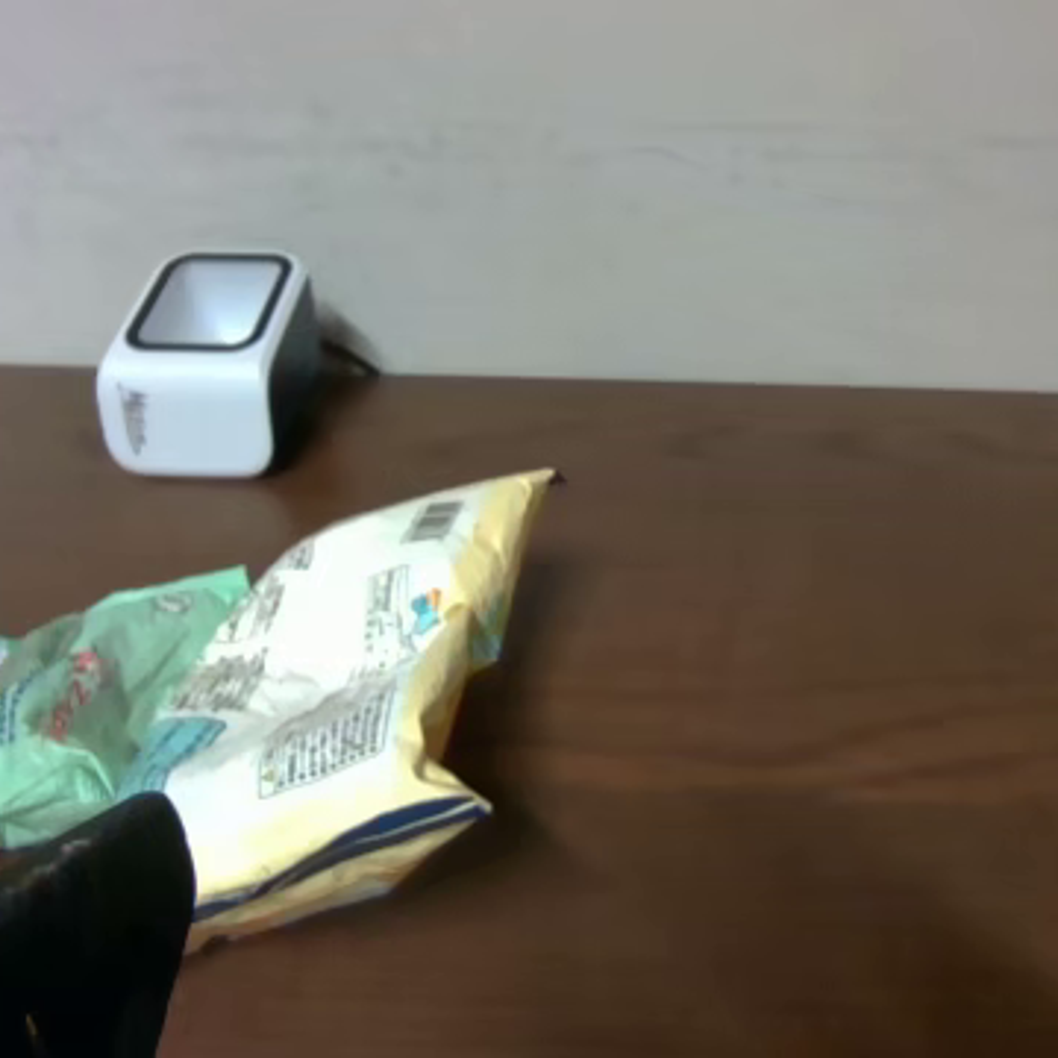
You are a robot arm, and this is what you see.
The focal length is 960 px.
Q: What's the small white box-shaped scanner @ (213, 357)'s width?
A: About 10.6 cm.
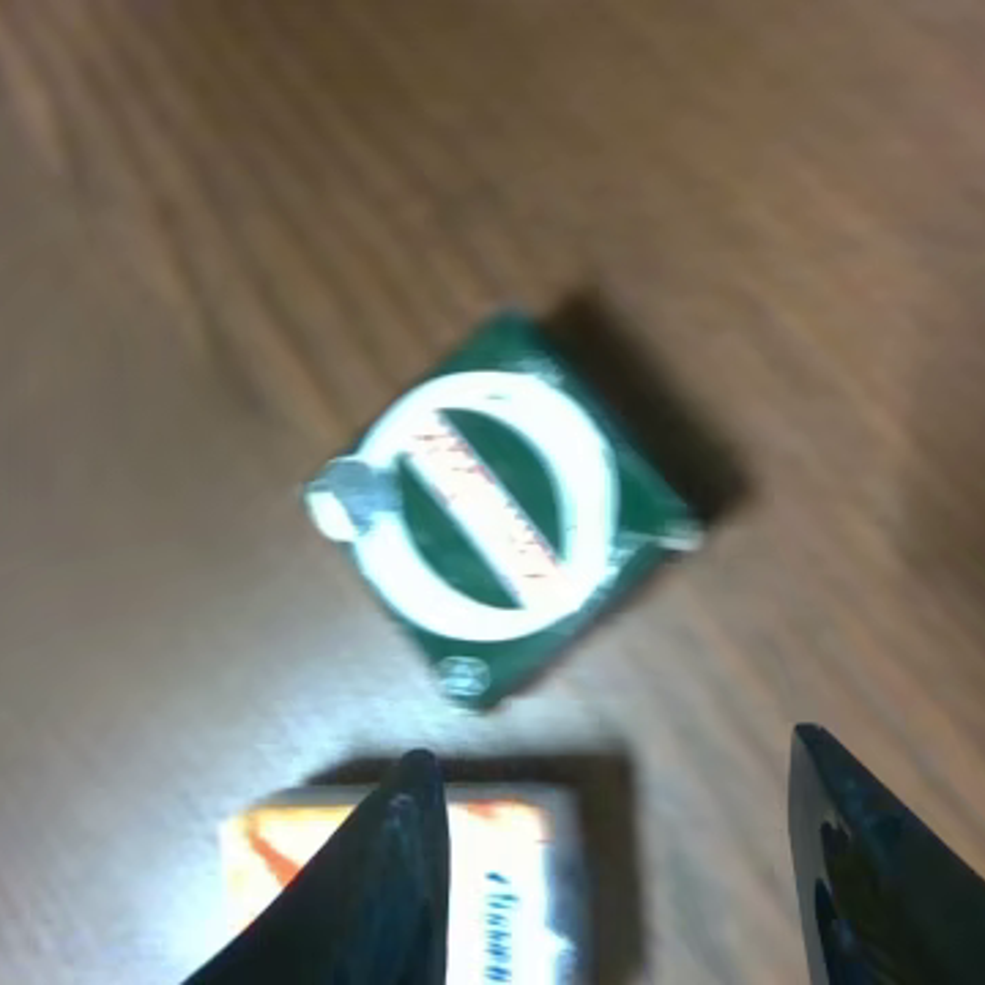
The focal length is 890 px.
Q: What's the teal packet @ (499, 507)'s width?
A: About 6.2 cm.
